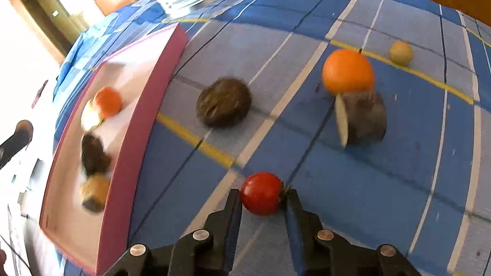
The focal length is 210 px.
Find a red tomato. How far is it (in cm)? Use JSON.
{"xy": [262, 193], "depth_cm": 11.0}
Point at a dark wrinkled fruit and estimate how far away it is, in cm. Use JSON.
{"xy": [223, 101], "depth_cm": 15.3}
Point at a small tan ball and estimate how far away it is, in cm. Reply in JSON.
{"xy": [401, 53], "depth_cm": 15.0}
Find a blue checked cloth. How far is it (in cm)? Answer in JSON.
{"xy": [420, 208], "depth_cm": 10.4}
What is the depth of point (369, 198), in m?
0.12
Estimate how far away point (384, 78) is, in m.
0.16
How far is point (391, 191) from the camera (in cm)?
11.5
